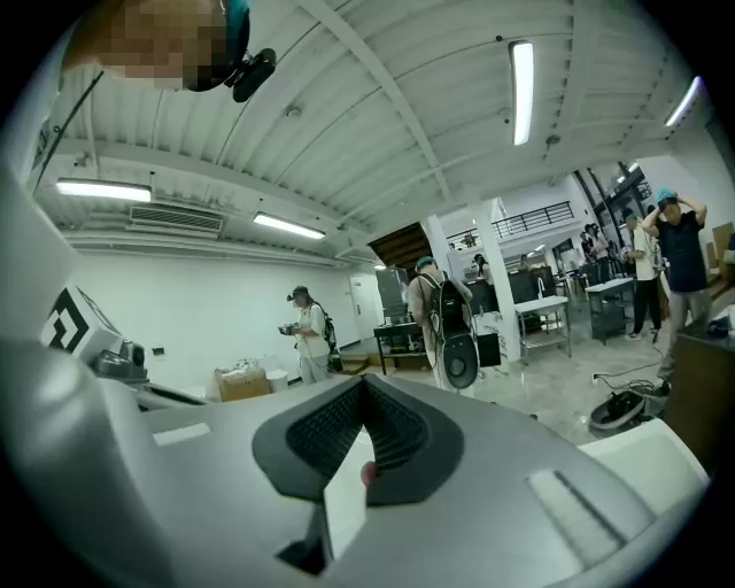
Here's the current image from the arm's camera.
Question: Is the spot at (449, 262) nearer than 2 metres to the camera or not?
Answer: No.

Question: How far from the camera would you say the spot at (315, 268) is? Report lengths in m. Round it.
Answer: Roughly 4.2 metres.

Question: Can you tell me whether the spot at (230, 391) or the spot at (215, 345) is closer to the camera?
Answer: The spot at (230, 391).

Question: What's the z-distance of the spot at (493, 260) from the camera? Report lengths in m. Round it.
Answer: Roughly 2.2 metres.

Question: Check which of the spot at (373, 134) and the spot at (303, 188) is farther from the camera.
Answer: The spot at (303, 188).

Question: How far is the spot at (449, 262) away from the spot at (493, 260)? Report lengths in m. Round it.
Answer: Roughly 1.8 metres.

